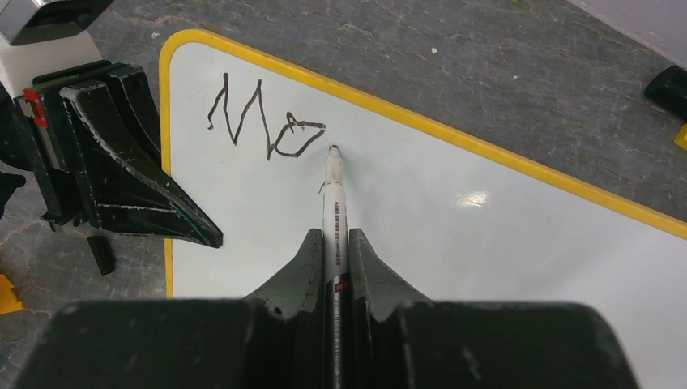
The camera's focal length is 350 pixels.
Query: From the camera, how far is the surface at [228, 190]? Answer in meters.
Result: 0.218 m
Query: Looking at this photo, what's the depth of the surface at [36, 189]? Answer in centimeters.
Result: 37.0 cm
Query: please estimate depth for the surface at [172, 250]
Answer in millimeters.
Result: 267 mm
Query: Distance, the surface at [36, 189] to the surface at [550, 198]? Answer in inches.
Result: 18.6 in
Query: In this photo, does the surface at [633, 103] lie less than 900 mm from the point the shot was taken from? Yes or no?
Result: yes
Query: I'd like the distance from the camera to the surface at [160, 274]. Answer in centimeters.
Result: 35.6 cm
